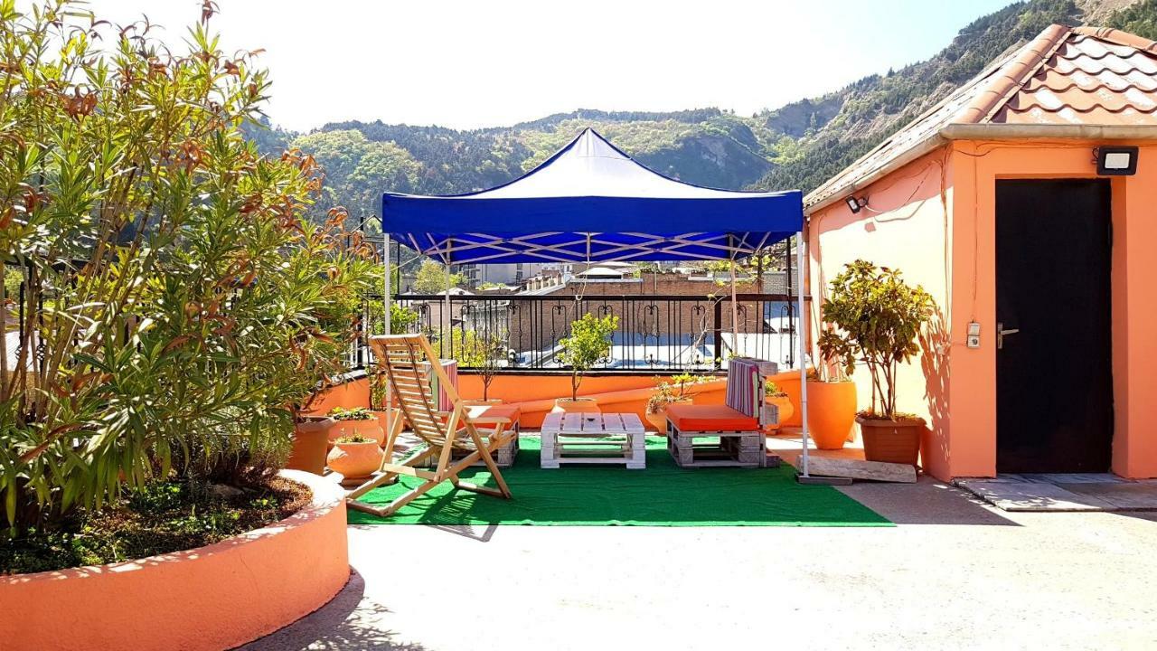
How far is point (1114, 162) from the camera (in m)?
5.922
